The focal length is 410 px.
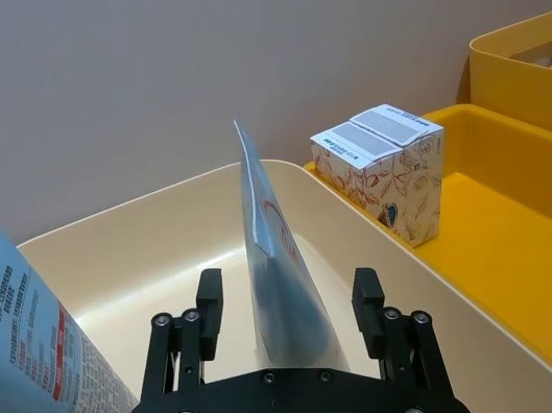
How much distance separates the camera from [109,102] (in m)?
0.276

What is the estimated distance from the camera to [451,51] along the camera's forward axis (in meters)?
0.375

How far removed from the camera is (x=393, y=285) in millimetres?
242

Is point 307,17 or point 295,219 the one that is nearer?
point 307,17

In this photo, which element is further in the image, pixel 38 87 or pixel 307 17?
pixel 307 17

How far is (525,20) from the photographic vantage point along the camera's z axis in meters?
0.394

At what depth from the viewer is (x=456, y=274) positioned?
0.305 meters

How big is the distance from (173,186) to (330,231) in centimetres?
12.6

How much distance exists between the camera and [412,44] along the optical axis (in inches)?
13.96

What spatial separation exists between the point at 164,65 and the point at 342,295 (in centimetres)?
20.5

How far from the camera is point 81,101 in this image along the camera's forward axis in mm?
269

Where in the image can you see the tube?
[281, 269]

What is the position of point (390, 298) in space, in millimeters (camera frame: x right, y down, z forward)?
(70, 56, 250)

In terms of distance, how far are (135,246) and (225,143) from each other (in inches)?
4.31

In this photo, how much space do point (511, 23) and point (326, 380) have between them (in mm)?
409

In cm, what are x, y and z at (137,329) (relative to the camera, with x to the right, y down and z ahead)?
(-10.6, 9.4, 31.3)

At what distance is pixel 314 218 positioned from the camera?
0.316 m

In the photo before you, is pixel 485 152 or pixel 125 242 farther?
pixel 485 152
